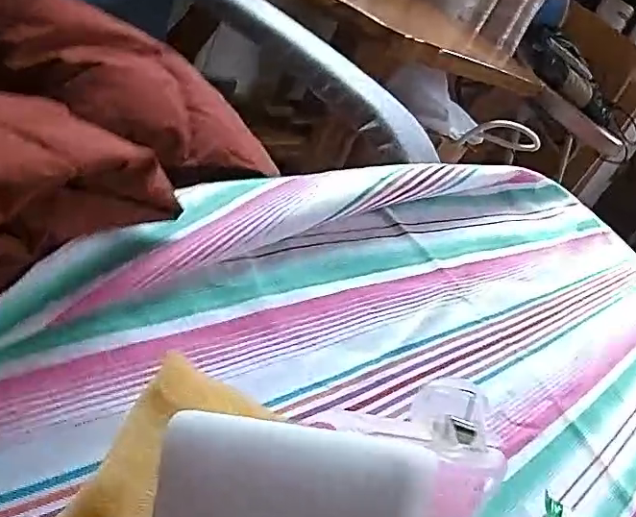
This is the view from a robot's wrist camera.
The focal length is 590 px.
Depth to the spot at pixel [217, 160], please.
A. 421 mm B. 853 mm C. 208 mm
A
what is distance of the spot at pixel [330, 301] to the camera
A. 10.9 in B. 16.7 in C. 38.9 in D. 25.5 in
A
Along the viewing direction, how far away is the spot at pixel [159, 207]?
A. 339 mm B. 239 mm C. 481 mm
B
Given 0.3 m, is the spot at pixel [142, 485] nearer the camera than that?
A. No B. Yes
B
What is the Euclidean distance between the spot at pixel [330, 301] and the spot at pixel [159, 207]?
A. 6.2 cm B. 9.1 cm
B
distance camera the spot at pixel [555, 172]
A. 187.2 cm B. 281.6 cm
A
